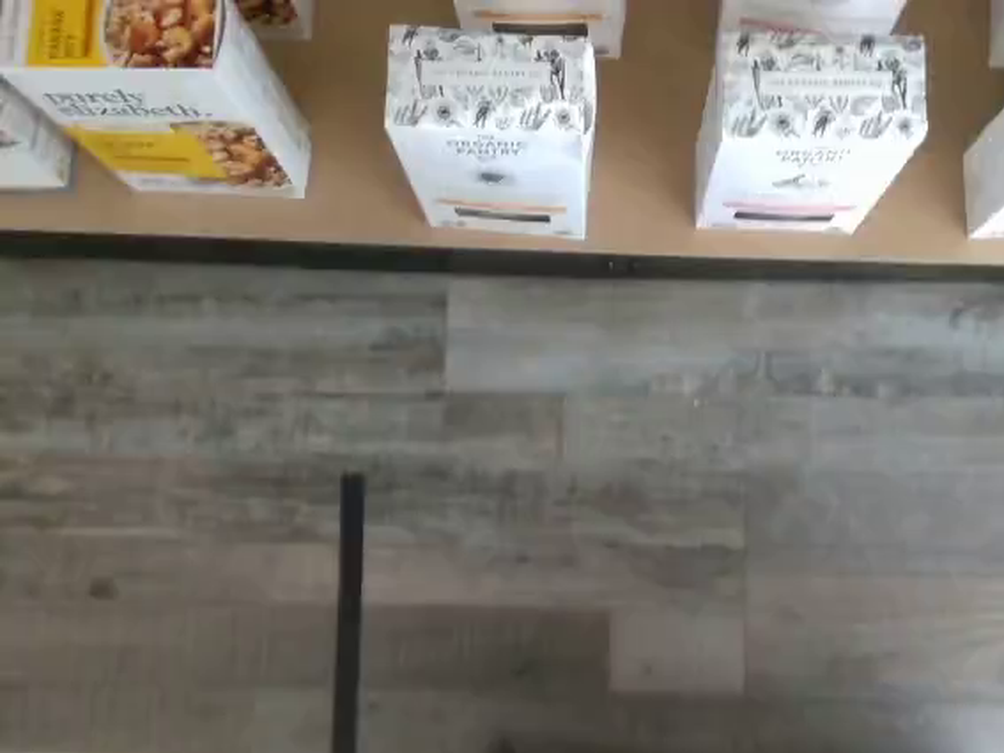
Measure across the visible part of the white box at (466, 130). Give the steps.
True size ≈ 12.2 cm
Endpoints: (387, 125), (591, 139)
Apparent size = √((591 - 387)² + (139 - 125)²) = 204 px
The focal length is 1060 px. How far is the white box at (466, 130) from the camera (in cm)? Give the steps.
Depth = focal length · true size / apparent size = 1060 · 12.2 / 204 = 63.4 cm
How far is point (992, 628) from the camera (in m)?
0.842
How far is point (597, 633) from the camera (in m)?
0.846
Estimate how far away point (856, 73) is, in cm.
63.6
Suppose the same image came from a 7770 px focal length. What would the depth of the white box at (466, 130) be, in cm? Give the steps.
Depth = focal length · true size / apparent size = 7770 · 12.2 / 204 = 464.7 cm
